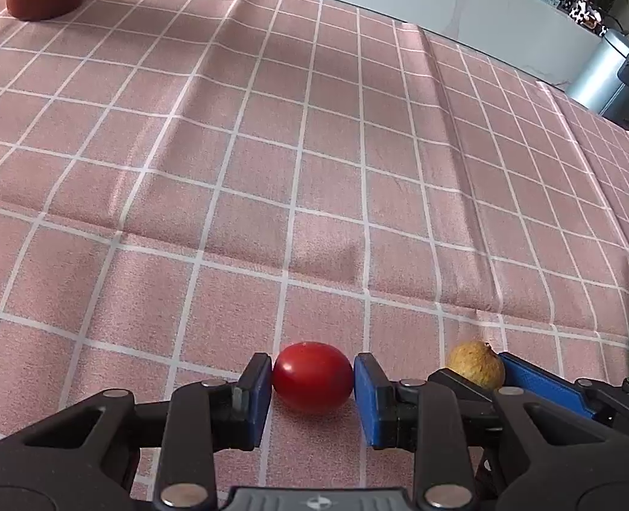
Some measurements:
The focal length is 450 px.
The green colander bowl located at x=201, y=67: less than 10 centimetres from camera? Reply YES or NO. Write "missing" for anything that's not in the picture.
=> missing
Depth to the pink checked tablecloth located at x=195, y=157, please. Measure in centimetres. Roughly is fine. Write "missing" for anything that's not in the picture.
=> 22
Need the closer of point x=203, y=95 and the red tomato to the camera. Write "missing" for anything that's not in the picture.
=> red tomato
